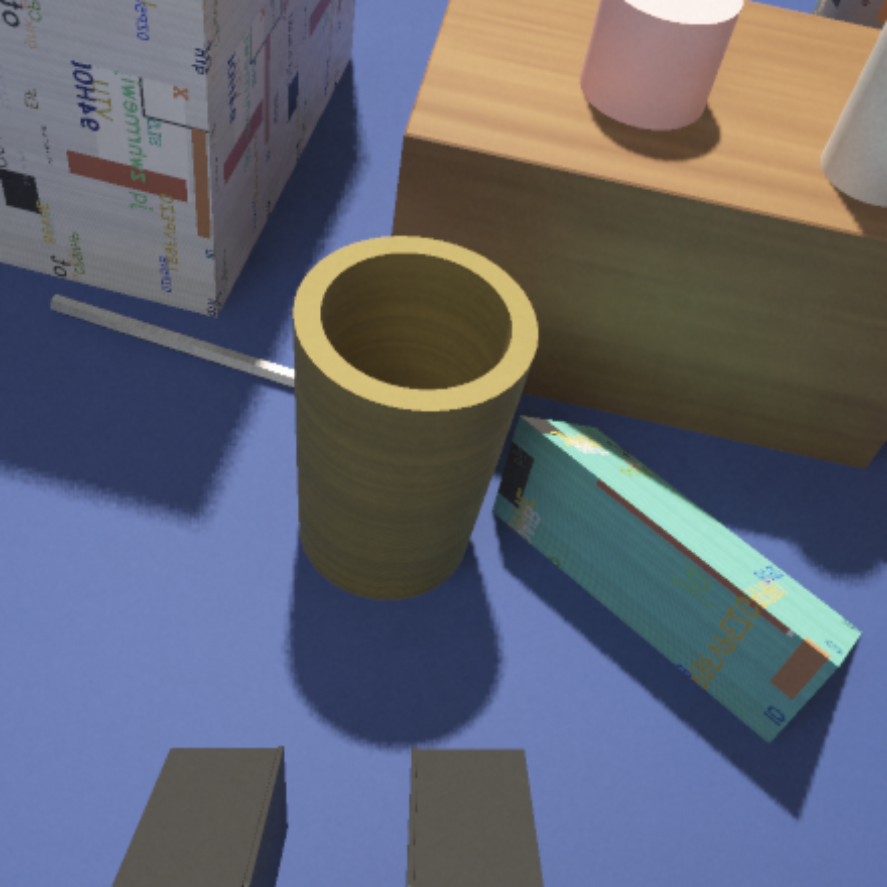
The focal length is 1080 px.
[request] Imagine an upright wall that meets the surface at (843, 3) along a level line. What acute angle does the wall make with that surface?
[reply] 0°
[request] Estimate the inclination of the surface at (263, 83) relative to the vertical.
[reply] 0°
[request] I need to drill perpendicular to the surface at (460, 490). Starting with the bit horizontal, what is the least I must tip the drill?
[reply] 3°
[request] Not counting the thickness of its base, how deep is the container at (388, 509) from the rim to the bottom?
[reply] 6 centimeters
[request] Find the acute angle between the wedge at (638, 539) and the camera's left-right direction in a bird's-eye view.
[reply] 44°
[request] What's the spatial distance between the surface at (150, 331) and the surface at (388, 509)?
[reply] 10 centimeters
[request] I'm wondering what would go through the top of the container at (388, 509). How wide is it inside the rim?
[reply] 3 centimeters
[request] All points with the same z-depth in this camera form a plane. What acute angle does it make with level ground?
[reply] 40°
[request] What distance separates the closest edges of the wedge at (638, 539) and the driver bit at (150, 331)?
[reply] 4 centimeters
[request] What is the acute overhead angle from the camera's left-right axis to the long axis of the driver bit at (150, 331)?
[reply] 17°
